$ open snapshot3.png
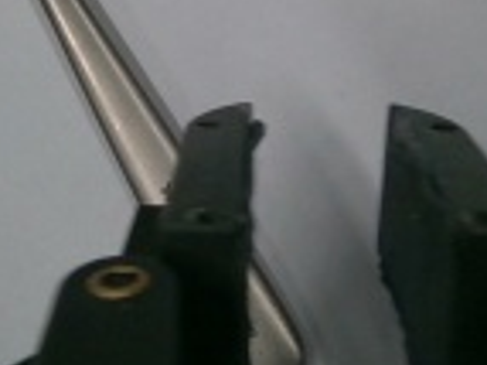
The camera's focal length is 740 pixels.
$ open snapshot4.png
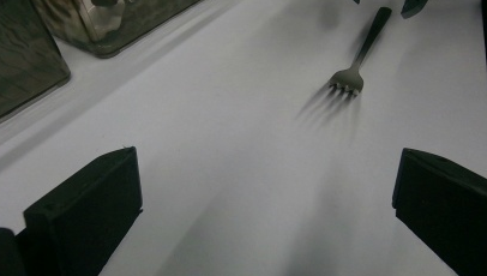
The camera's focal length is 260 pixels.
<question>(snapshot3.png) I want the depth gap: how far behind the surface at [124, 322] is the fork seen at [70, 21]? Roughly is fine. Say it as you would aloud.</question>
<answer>eight centimetres</answer>
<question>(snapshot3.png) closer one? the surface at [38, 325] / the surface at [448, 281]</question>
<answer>the surface at [448, 281]</answer>
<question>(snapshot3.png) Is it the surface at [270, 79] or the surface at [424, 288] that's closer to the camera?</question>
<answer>the surface at [424, 288]</answer>
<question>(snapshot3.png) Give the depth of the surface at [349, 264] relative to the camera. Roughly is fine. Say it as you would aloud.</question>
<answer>twelve centimetres</answer>
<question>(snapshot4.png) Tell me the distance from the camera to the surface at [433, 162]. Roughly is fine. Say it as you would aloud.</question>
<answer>seven centimetres</answer>
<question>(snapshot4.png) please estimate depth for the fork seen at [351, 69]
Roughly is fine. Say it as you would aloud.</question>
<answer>twenty-one centimetres</answer>
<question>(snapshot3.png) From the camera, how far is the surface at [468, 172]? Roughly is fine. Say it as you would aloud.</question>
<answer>eight centimetres</answer>
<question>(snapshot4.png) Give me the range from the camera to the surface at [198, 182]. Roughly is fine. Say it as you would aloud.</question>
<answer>fourteen centimetres</answer>
